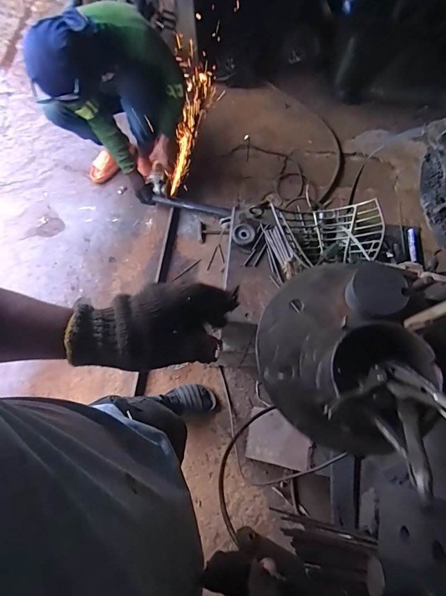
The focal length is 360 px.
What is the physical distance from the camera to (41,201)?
1.695 meters

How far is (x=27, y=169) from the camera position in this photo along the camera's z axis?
182.6cm

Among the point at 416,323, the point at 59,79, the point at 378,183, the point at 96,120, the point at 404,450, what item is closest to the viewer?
the point at 404,450

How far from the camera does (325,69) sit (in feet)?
5.809

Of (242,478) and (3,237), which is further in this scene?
(3,237)

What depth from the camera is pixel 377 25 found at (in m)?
1.520

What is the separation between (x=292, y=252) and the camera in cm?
82.6

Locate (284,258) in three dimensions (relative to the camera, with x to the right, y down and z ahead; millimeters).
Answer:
(142, -91, 829)

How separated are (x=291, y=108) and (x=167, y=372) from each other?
4.809 feet

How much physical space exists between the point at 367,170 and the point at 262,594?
1.721 m

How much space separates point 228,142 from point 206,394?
1.136m

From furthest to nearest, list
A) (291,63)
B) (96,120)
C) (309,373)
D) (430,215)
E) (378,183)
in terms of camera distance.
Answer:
(291,63), (378,183), (96,120), (430,215), (309,373)

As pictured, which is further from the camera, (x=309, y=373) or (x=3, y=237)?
(x=3, y=237)

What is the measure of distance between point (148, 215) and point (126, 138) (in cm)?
38.6

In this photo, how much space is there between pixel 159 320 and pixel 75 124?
50.64 inches

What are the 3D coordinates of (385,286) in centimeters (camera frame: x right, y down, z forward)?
(20.9, -1.5, 46.2)

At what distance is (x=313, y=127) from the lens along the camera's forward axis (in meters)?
1.678

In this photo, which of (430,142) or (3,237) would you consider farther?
(3,237)

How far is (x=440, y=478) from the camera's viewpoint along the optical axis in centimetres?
55.8

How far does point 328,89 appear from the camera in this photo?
182.4cm

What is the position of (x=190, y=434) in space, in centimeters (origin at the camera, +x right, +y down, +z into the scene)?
(-11.0, 46.0, 121.4)

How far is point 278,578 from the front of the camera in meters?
0.271

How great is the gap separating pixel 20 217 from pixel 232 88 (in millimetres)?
1206
